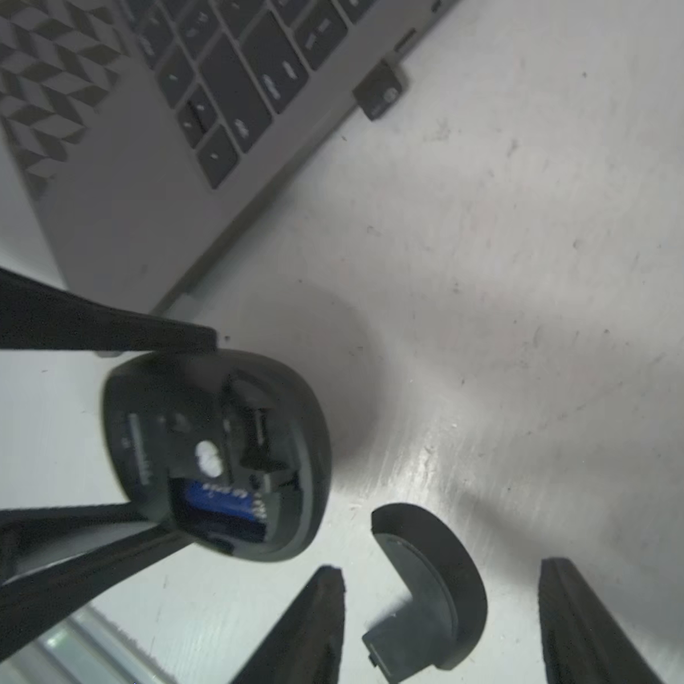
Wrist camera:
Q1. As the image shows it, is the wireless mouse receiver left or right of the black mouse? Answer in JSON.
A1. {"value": "right"}

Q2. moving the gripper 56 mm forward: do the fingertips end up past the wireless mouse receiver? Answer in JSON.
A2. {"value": false}

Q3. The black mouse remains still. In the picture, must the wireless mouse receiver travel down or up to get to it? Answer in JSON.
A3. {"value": "down"}

